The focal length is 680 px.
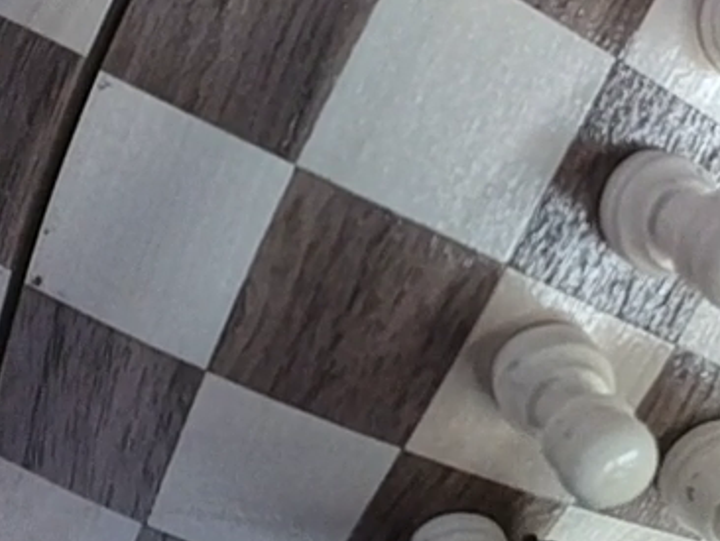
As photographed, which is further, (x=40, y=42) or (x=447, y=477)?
(x=447, y=477)

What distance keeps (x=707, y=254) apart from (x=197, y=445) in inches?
2.83

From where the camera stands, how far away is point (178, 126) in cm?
8.0

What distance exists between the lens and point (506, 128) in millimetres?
81

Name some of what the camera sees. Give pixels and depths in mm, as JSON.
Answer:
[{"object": "board", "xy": [425, 95], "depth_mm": 79}]

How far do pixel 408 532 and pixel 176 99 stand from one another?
0.233 feet

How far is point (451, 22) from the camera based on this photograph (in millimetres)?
77

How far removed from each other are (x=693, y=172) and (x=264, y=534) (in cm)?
8.1

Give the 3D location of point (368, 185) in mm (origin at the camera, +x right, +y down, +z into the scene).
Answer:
(1, -10, 83)

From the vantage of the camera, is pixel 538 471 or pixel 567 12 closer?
pixel 567 12

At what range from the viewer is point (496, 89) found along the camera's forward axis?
3.12 inches

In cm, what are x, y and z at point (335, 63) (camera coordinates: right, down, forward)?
(-0.3, -2.4, 7.8)

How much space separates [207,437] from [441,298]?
3.9 cm

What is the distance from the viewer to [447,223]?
85 mm

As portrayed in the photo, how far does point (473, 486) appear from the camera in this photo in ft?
0.32

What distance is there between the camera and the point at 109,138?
0.264 feet

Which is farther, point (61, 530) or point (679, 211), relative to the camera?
point (61, 530)

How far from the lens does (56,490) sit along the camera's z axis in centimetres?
9.7
